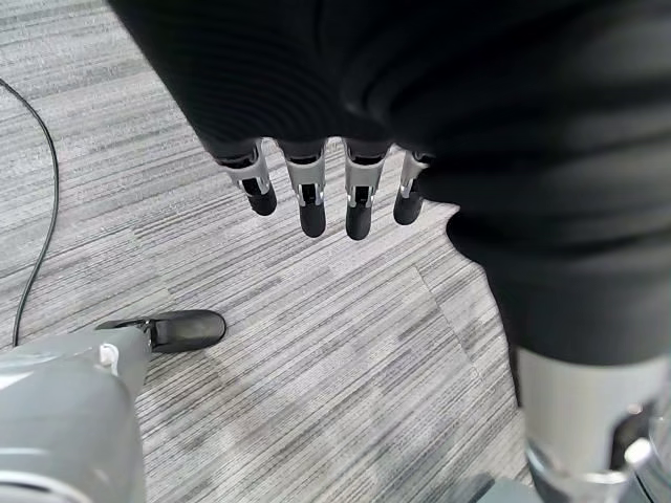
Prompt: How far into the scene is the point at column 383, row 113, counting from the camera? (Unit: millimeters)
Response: 60 millimeters

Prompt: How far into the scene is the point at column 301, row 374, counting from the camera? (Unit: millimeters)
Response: 559 millimeters

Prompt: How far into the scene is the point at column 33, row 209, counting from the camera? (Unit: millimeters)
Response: 464 millimeters

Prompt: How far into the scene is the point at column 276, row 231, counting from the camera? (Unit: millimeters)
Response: 582 millimeters

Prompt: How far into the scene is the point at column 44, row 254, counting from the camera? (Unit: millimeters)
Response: 462 millimeters

